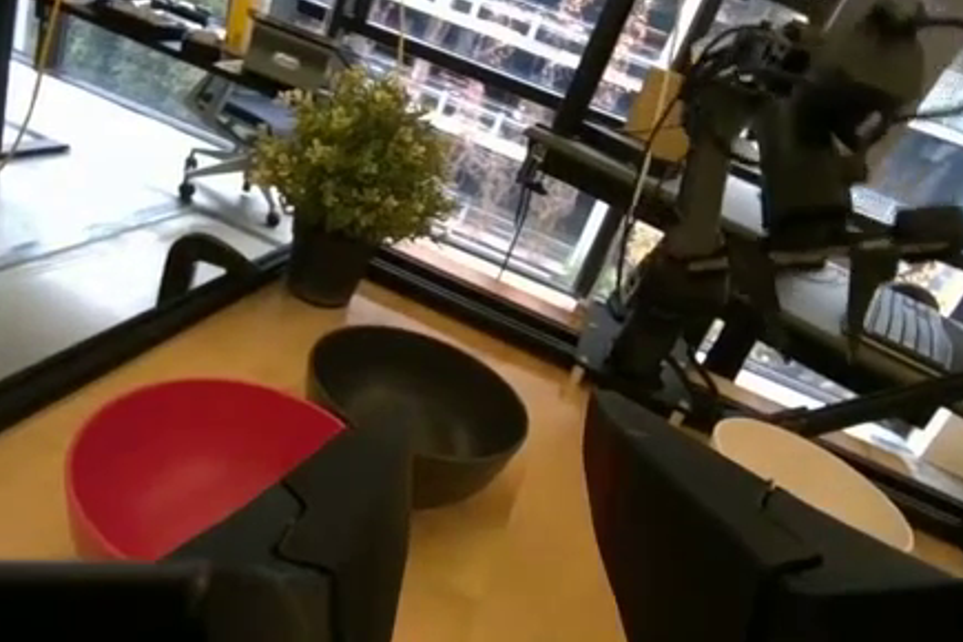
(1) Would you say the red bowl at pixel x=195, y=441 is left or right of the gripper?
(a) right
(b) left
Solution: (b)
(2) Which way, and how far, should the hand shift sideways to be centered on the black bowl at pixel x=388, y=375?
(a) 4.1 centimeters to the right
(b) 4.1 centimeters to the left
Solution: (b)
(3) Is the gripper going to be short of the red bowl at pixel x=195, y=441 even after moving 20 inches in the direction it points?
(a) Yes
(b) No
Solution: (b)
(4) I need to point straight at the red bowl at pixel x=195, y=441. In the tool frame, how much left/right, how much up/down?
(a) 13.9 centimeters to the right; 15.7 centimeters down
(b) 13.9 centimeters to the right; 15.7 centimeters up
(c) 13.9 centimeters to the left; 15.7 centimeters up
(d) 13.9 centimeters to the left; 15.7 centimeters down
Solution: (d)
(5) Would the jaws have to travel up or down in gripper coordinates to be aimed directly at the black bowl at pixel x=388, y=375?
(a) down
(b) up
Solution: (a)
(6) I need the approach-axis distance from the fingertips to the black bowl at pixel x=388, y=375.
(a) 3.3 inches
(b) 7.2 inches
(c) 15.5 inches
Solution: (c)
